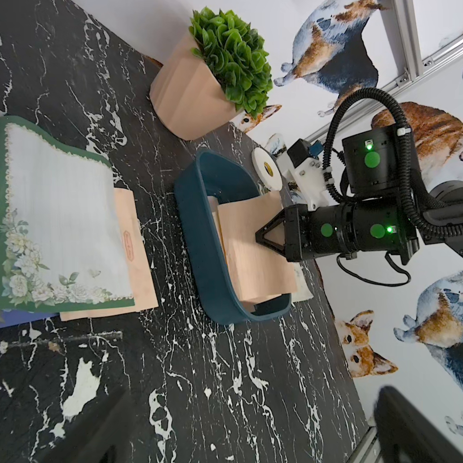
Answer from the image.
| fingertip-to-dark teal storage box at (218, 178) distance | 43.7 centimetres |
